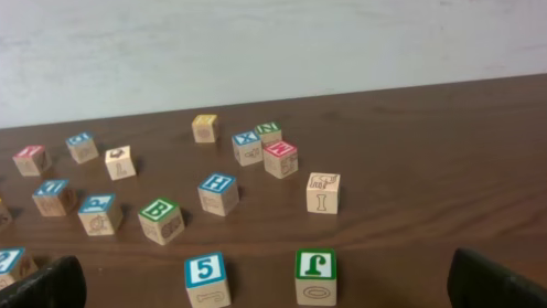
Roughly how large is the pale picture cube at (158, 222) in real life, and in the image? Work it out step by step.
True size ~ 3.9 cm
Opposite edges: (143, 230), (180, 212)
Size in the image = sqrt((180 - 143)**2 + (230 - 212)**2) = 41 px
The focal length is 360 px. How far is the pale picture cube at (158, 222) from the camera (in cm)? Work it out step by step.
Depth = focal length * true size / size in the image = 360 * 3.9 / 41 = 34.2 cm
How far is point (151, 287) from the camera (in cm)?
30.4
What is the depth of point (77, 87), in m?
0.609
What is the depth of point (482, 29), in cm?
58.4
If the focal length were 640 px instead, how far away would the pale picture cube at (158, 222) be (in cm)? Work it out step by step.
Depth = focal length * true size / size in the image = 640 * 3.9 / 41 = 60.9 cm
